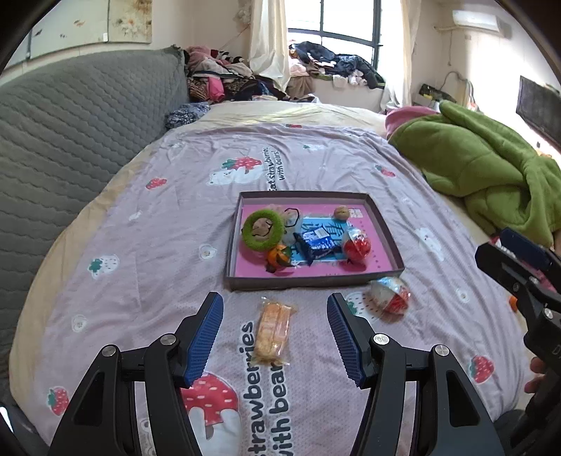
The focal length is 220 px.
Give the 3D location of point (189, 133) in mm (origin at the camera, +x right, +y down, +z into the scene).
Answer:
(-395, -483, 835)

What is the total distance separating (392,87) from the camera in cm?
203.9

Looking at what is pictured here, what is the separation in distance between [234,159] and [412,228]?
1.771 feet

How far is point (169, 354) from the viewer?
0.216ft

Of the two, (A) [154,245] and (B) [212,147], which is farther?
(B) [212,147]

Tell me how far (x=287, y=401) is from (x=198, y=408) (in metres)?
0.11

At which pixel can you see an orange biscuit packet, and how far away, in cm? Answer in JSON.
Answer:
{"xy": [272, 328], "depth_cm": 26.7}

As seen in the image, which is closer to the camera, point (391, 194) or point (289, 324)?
point (289, 324)

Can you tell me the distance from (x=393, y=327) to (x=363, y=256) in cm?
13.0

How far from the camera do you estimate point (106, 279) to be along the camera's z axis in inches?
12.55

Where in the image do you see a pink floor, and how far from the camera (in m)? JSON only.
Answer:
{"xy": [313, 270], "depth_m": 0.363}

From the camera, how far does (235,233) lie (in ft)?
1.30

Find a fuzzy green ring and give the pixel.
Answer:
[263, 230]

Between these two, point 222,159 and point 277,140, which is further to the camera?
point 277,140

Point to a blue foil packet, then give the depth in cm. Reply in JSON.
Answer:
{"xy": [317, 246], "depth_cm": 36.7}

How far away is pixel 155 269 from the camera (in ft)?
1.13

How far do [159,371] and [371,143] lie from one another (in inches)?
36.06

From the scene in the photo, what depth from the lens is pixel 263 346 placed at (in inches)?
9.85

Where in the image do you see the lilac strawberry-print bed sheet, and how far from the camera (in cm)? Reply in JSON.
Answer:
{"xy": [140, 253], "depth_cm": 37.1}

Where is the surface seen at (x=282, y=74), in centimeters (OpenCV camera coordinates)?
(5.4, -179.7, 184.7)

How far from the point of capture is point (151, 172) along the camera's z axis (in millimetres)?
594

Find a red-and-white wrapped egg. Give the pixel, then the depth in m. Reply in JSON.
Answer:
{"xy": [357, 246], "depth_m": 0.340}

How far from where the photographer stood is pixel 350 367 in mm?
74
